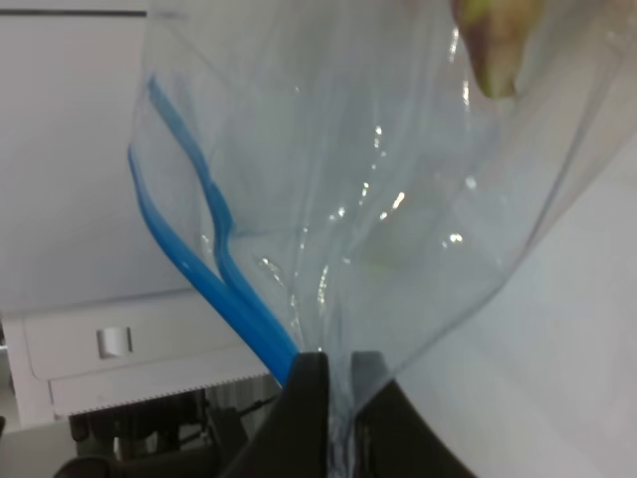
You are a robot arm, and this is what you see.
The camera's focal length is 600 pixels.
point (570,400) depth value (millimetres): 96
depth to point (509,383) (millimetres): 236
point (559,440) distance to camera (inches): 3.9
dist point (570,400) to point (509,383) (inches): 5.8
